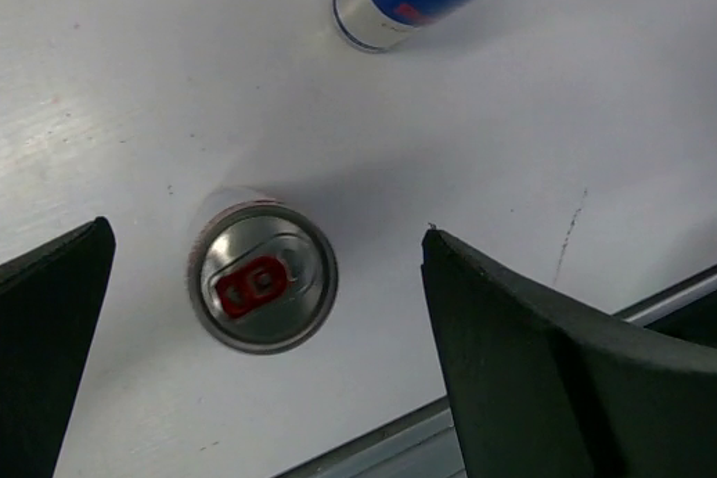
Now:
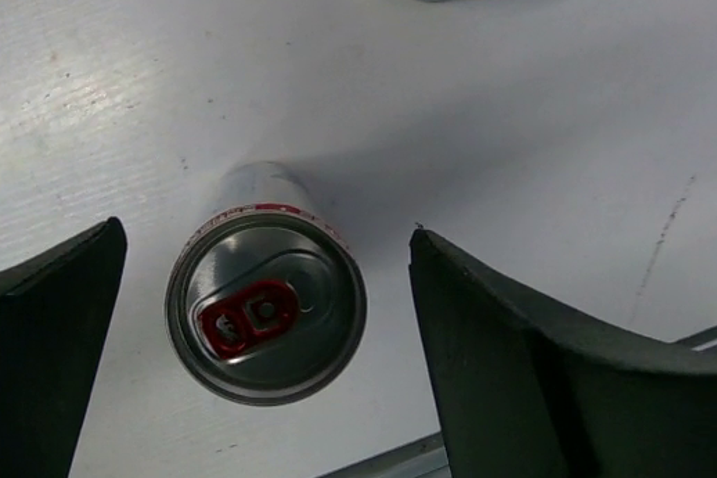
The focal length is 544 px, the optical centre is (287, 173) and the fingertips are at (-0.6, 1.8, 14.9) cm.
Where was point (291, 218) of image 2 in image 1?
[281, 208]
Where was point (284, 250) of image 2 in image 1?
[276, 233]
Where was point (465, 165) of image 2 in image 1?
[408, 187]
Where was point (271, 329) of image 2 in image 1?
[268, 294]
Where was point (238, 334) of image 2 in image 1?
[243, 299]
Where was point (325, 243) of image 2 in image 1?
[306, 227]
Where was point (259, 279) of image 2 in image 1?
[258, 256]
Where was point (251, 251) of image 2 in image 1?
[252, 235]
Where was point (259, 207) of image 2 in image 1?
[256, 201]
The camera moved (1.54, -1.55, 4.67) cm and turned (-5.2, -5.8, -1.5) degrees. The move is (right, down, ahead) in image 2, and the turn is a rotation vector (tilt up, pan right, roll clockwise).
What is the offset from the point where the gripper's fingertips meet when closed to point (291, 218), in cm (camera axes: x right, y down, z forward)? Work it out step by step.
In image 1: (281, 208)
Lens distortion: small
With the camera's turn undone = (281, 208) rotated by (5.2, 5.8, 1.5) degrees = (336, 159)
Parallax in y = 159 - 218 = -59 px
Pixels from centre = 159 - 173 = -14 px
Depth = (focal length × move down - pixels from centre × move ahead) / parallax = (544 × (-1.55) - (-14) × 4.67) / (-59) = (-843.2 - (-65.38)) / (-59) = -777.82 / (-59) = 13.2 cm
Right of the camera = (x - centre x) × depth / focal length = (291 - 287) × 13.2 / 544 = 0.1 cm
Down from the camera = (y - centre y) × depth / focal length = (218 - 173) × 13.2 / 544 = 1.1 cm
Offset = (right, down, depth) - fingertips = (0.1, 1.1, 13.2) - (-0.6, 1.8, 14.9) = (0.7, -0.7, -1.7) cm
Would closing now pinch that exact spot? maybe
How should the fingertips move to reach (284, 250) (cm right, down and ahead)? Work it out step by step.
In image 1: (276, 233)
Lens distortion: small
With the camera's turn undone = (276, 233) rotated by (5.2, 5.8, 1.5) degrees = (330, 184)
Parallax in y = 184 - 250 = -66 px
Pixels from centre = 184 - 173 = 11 px
Depth = (focal length × move down - pixels from centre × move ahead) / parallax = (544 × (-1.55) - 11 × 4.67) / (-66) = (-843.2 - 51.37) / (-66) = -894.57 / (-66) = 13.6 cm
Right of the camera = (x - centre x) × depth / focal length = (284 - 287) × 13.6 / 544 = -0.1 cm
Down from the camera = (y - centre y) × depth / focal length = (250 - 173) × 13.6 / 544 = 1.9 cm
Offset = (right, down, depth) - fingertips = (-0.1, 1.9, 13.6) - (-0.6, 1.8, 14.9) = (0.5, 0.1, -1.3) cm
Would closing now pinch that exact spot? maybe
